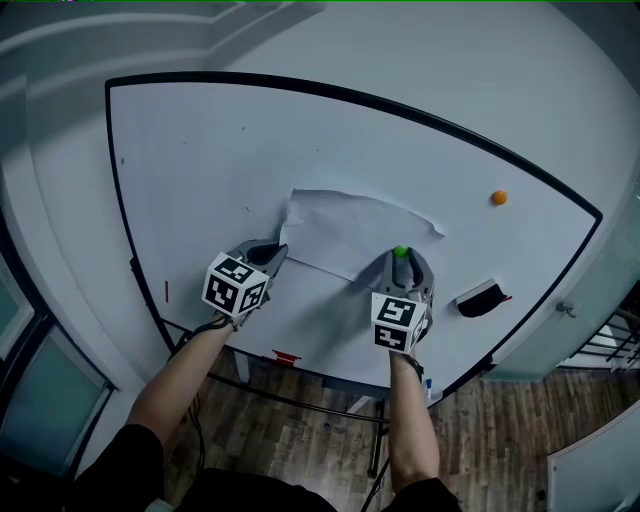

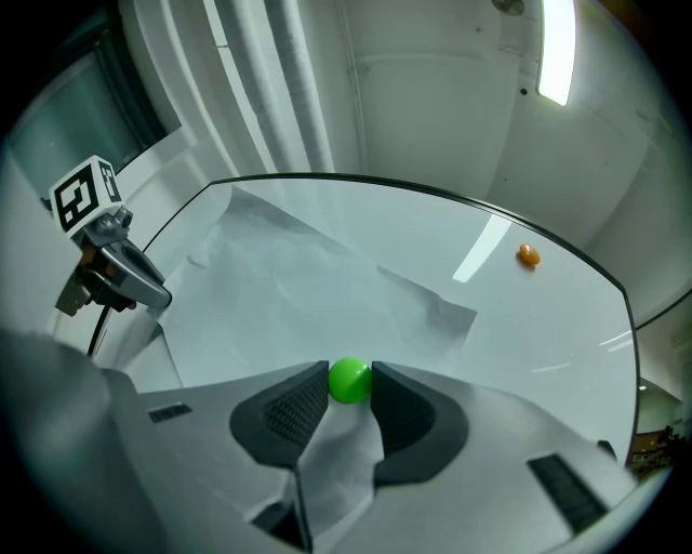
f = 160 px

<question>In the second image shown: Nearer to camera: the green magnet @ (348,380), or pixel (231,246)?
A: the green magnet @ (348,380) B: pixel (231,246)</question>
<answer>A</answer>
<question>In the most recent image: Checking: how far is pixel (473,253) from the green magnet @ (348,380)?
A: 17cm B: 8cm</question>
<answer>A</answer>
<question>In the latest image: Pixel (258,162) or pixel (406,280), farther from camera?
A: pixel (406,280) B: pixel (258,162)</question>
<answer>B</answer>
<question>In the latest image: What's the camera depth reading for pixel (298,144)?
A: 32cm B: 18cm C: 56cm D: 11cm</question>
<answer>C</answer>
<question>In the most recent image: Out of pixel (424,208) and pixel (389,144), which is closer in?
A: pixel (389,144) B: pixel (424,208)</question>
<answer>B</answer>
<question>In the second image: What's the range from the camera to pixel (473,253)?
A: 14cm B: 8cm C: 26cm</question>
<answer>A</answer>
